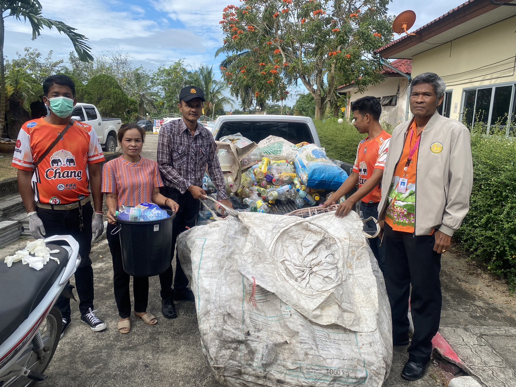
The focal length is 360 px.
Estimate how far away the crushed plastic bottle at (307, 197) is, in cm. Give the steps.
Edges: (296, 189), (315, 203)
Real size ~ 26.7 cm
Size in the image = sqrt((315 - 296)**2 + (203 - 189)**2) = 24 px
Distance from the camera = focal length * real size / size in the image = 360 * 26.7 / 24 = 400.5 cm
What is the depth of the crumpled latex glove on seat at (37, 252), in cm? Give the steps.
Edges: (5, 263), (58, 249)
Real size ~ 34.8 cm
Size in the image = sqrt((58 - 5)**2 + (263 - 249)**2) = 55 px
Distance from the camera = focal length * real size / size in the image = 360 * 34.8 / 55 = 227.8 cm
